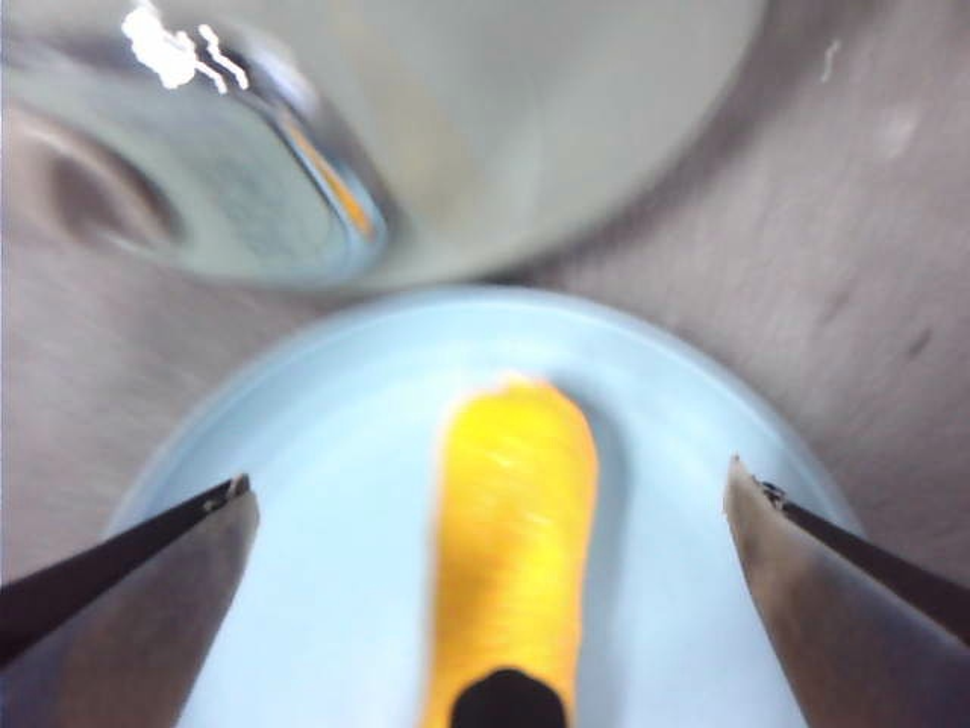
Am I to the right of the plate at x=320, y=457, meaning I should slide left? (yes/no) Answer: yes
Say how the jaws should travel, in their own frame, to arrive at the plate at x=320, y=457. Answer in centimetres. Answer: left 5.4, down 3.1, forward 7.0
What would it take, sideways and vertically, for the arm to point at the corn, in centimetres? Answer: right 0.4, down 2.7
